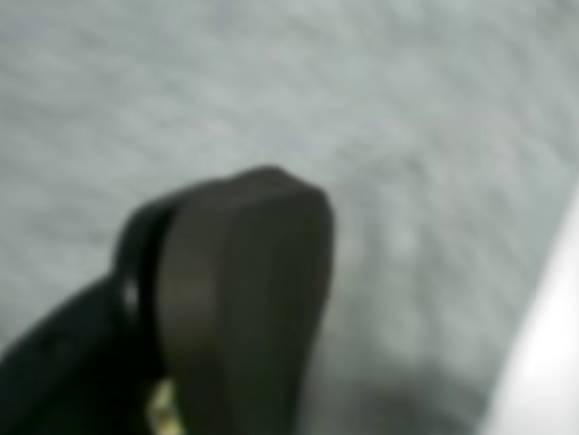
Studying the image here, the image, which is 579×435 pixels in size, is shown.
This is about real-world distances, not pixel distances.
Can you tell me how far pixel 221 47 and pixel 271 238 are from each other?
6.4cm

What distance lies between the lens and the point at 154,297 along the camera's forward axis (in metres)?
0.085

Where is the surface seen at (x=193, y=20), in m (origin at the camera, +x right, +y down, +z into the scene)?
(-0.017, -0.037, 0.149)

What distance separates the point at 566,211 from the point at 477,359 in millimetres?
32

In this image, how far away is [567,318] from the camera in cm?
12.7

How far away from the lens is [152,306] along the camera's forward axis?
8.5 cm

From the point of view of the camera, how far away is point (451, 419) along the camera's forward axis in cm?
12.7

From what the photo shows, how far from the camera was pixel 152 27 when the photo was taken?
15.0 centimetres

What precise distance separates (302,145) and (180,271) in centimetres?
6.2

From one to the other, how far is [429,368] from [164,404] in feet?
0.183

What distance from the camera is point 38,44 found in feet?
0.503

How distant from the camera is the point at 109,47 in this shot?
15.1 cm

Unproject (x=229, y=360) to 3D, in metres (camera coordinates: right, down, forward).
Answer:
(-0.006, 0.016, 0.084)

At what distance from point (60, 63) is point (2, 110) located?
1.4 cm

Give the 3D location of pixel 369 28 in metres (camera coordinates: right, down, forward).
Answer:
(0.016, -0.036, 0.143)

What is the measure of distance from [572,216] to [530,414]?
1.47 inches

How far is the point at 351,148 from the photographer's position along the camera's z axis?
0.138m

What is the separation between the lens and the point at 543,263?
0.128 metres
